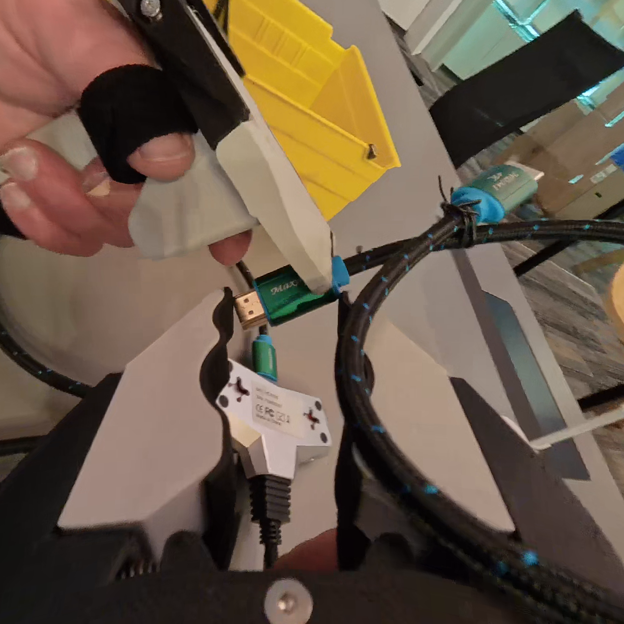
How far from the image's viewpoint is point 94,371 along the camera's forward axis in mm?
206

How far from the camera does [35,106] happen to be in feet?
0.46

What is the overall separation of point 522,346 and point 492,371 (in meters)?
0.12

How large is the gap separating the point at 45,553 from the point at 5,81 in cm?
15.1

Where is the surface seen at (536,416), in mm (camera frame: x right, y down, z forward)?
(260, 124, 477)

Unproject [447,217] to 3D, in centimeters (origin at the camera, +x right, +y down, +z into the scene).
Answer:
(4.4, -3.1, 13.5)

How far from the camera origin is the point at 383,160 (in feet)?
1.15

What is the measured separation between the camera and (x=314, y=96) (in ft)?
1.58

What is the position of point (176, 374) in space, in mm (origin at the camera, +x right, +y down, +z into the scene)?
(-32, 15, 90)

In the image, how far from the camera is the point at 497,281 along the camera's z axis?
636mm

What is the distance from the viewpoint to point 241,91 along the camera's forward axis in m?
0.13

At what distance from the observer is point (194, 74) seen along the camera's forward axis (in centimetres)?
11.1

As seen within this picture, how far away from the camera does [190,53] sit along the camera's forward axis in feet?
0.36

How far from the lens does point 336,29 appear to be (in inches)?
33.62
